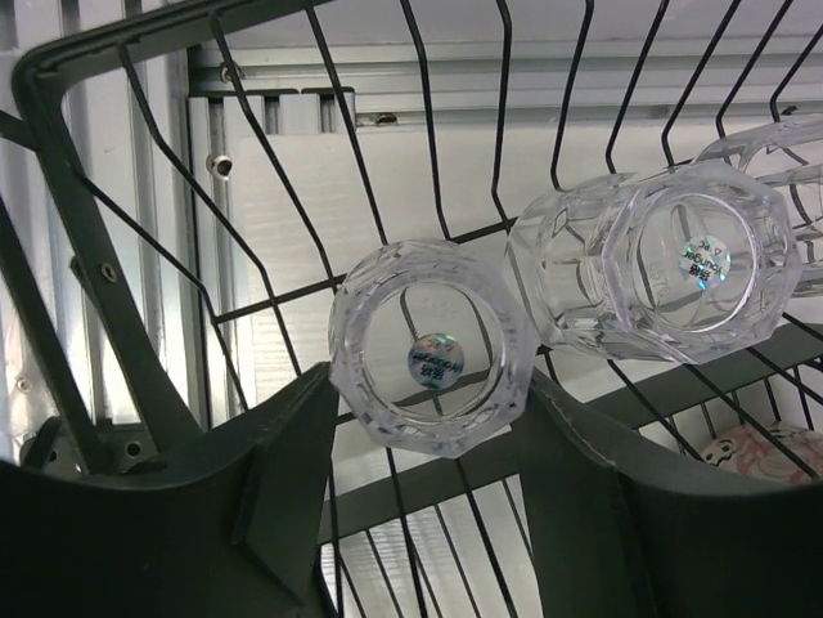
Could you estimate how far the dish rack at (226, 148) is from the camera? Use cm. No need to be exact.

27

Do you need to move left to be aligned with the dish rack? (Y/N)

Y

